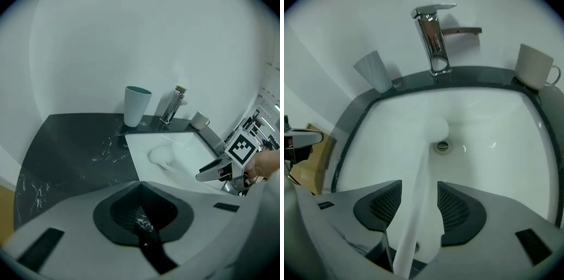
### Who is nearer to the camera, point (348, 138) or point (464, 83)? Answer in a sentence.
Between point (348, 138) and point (464, 83), the one more in the foreground is point (464, 83).

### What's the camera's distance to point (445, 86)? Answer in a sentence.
Point (445, 86) has a depth from the camera of 17.0cm.

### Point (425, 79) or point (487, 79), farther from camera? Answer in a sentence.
Seen from the camera, of point (425, 79) and point (487, 79) the further one is point (425, 79).

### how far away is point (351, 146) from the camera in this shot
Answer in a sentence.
The distance from the camera to point (351, 146) is 18.0cm.

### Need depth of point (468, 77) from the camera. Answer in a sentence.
Point (468, 77) sits 16.2cm from the camera.

